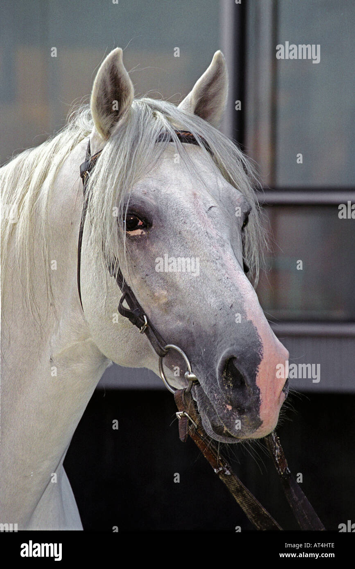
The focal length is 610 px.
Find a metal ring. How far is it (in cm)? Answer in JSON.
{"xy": [188, 373], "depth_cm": 86.8}
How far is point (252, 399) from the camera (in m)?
0.811
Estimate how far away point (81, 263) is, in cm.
93.6
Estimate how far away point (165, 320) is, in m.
0.886
